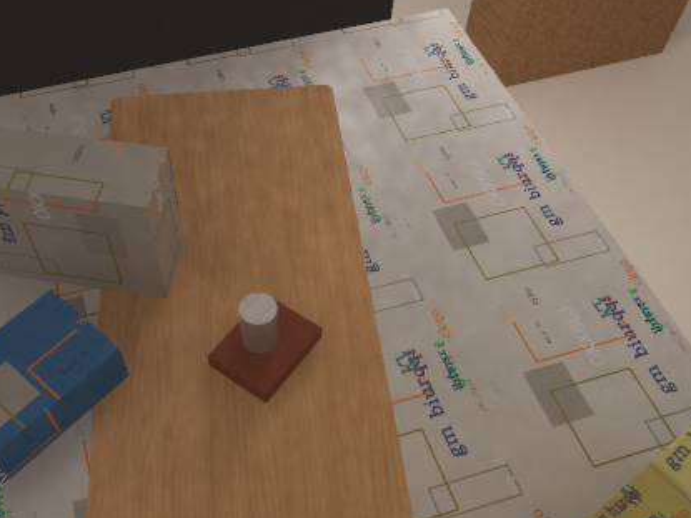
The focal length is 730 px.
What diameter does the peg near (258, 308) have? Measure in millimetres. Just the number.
27
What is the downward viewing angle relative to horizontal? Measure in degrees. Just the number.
52
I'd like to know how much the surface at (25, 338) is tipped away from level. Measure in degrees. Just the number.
0
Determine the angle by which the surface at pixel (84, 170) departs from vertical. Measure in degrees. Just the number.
90
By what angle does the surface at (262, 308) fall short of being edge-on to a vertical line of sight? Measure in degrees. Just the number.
90
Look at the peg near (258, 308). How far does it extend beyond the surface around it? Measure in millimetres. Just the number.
39
